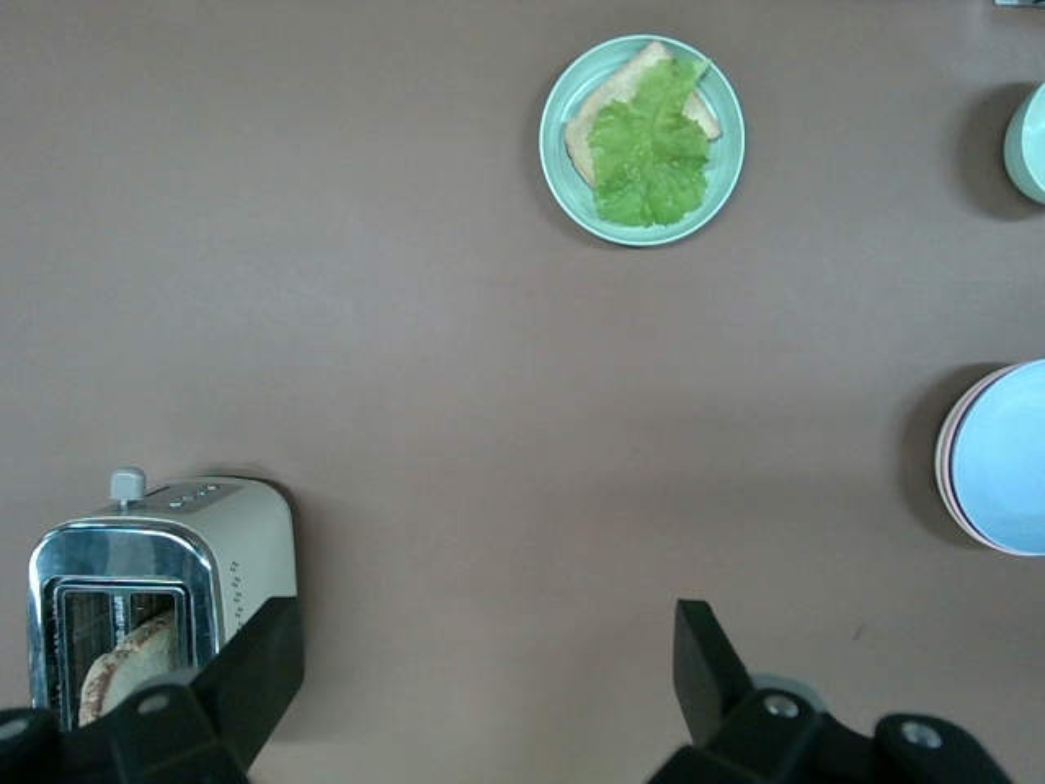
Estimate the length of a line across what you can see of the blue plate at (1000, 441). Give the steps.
True size ≈ 16.6 cm
Edge pixels: (997, 381), (997, 544)
Size in the image = 544 − 381 = 163 px
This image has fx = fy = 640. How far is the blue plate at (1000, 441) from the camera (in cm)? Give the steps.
Depth = focal length × true size / size in the image = 640 × 16.6 / 163 = 65.2 cm
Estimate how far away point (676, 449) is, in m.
0.66
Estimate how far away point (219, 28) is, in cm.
61.8
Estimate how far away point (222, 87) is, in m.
0.62
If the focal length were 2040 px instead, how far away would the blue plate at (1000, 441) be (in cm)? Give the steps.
Depth = focal length × true size / size in the image = 2040 × 16.6 / 163 = 207.8 cm
